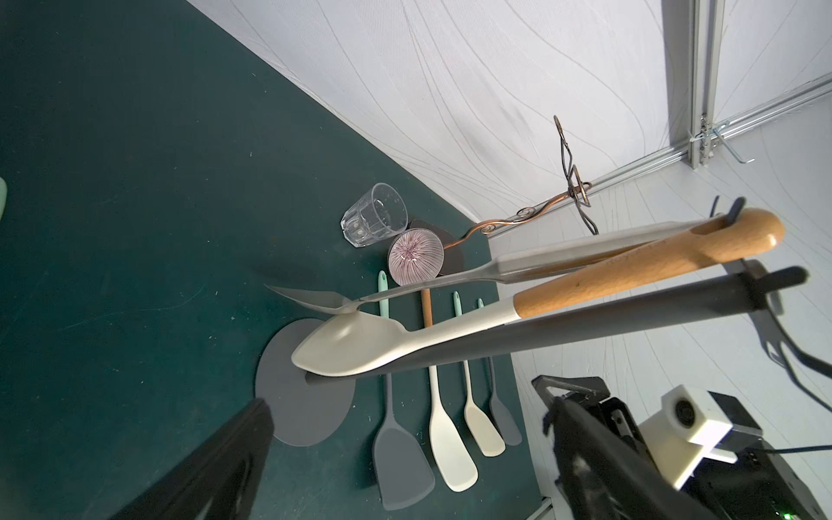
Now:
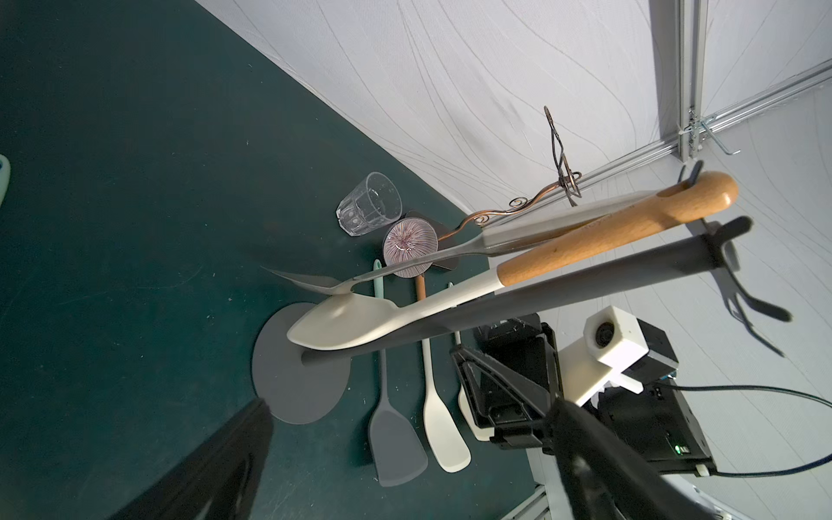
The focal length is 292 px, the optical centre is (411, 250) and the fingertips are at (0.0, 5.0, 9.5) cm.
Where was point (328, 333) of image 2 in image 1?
[334, 357]
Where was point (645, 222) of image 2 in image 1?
[678, 261]
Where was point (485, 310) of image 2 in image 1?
[499, 339]
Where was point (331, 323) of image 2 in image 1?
[337, 344]
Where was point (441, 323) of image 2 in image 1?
[451, 350]
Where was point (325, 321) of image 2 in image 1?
[330, 343]
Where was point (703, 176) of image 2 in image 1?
[745, 214]
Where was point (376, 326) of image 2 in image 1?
[383, 351]
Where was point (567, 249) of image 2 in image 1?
[590, 285]
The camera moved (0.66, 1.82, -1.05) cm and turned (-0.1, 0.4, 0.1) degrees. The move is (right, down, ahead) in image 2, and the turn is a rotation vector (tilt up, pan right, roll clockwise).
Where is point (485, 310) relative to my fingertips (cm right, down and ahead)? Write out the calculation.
Match in image 1: (499, 339)
Lens distortion: small
Corrected for the turn = (499, 339) rotated by (0.1, -0.4, -0.1) degrees = (497, 338)
Shift in y = 338 - 310 = 28 px
Pixels from centre = 338 - 250 = 88 px
Depth = (focal length * move down - pixels from centre * move ahead) / shift = (292 * 1.82 - 88 * (-1.05)) / 28 = (531.44 - (-92.4)) / 28 = 623.84 / 28 = 22.3 cm
Right of the camera: about 5.6 cm
Down from the camera: about 4.3 cm
Offset = (right, down, depth) - fingertips = (5.6, 4.3, 22.3) - (0.0, 5.0, 9.5) = (5.6, -0.7, 12.8) cm
Between the fingers? no
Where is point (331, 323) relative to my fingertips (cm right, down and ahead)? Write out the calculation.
Match in image 1: (337, 344)
Lens distortion: small
Corrected for the turn = (337, 344) rotated by (0.1, -0.4, -0.1) degrees = (335, 344)
Shift in y = 344 - 323 = 21 px
Pixels from centre = 344 - 250 = 94 px
Depth = (focal length * move down - pixels from centre * move ahead) / shift = (292 * 1.82 - 94 * (-1.05)) / 21 = (531.44 - (-98.7)) / 21 = 630.14 / 21 = 30.0 cm
Right of the camera: about -8.2 cm
Down from the camera: about 7.0 cm
Offset = (right, down, depth) - fingertips = (-8.2, 7.0, 30.0) - (0.0, 5.0, 9.5) = (-8.2, 2.0, 20.5) cm
Between the fingers? no
